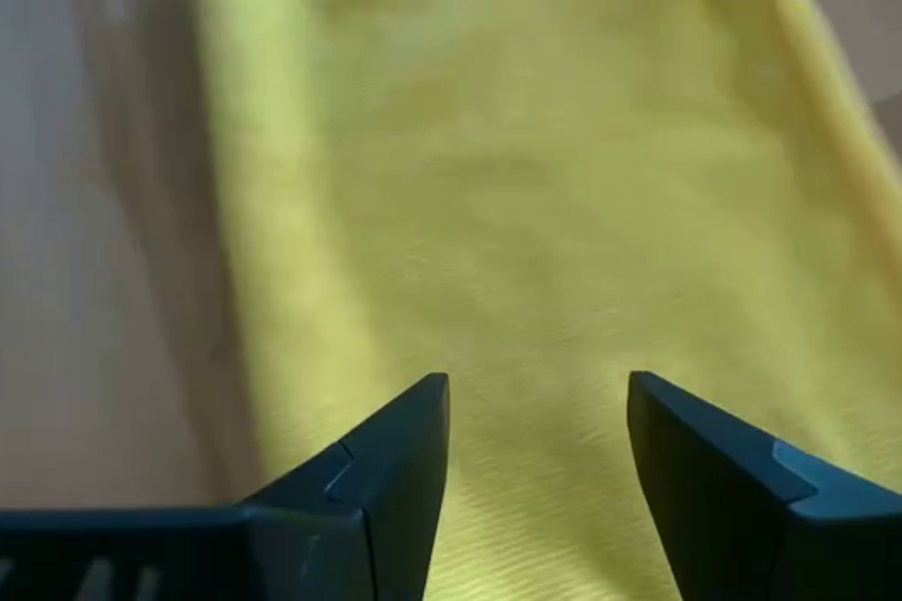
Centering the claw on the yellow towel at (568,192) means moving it 1.3 centimetres to the right and 2.8 centimetres up.
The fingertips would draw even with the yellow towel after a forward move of 7.6 centimetres.
